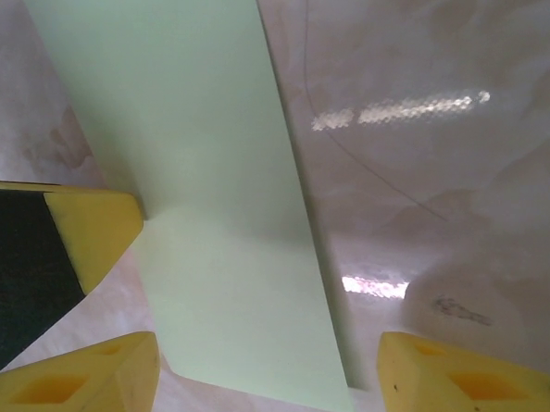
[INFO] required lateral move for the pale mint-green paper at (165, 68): left
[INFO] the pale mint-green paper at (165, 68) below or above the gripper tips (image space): above
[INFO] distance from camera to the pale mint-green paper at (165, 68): 121 mm
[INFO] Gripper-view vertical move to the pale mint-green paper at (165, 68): up
